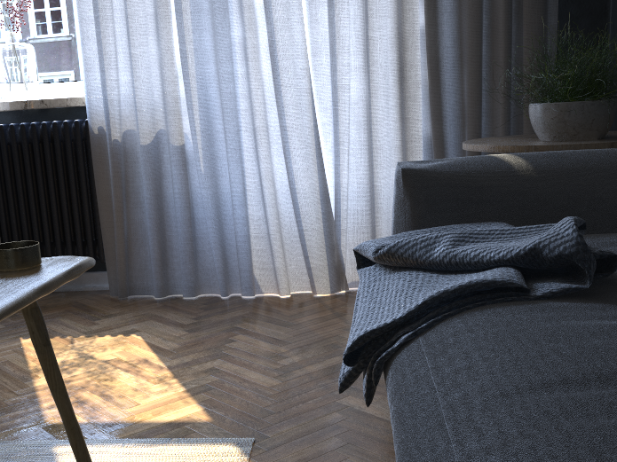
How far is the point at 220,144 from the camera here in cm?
314

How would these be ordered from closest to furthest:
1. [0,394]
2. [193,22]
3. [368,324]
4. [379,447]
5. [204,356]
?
[368,324]
[379,447]
[0,394]
[204,356]
[193,22]

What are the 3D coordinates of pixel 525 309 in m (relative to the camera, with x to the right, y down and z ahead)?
(0.34, 0.13, 1.27)

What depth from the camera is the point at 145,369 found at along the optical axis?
2334mm

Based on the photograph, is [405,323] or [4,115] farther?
[4,115]

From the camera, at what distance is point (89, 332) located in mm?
2768

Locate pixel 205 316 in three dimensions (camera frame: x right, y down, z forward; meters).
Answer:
(-0.39, 0.32, 2.91)

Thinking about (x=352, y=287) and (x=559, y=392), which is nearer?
(x=559, y=392)

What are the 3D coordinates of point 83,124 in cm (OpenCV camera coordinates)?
(-93, -44, 323)

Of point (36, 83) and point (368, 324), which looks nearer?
point (368, 324)

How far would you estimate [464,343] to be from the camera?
119 cm

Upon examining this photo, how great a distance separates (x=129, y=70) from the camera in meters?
3.12

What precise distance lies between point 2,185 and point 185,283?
0.90 meters

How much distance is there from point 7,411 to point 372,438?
981 millimetres

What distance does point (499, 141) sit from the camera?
2.45m

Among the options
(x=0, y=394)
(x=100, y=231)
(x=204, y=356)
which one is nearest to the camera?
(x=0, y=394)

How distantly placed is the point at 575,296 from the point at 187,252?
207 cm

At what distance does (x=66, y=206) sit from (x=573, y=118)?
202 cm

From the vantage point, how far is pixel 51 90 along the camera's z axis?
11.5ft

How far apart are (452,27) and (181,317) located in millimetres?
1489

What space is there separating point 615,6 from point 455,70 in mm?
650

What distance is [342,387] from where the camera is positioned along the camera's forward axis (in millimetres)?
1497

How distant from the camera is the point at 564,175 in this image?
6.37ft
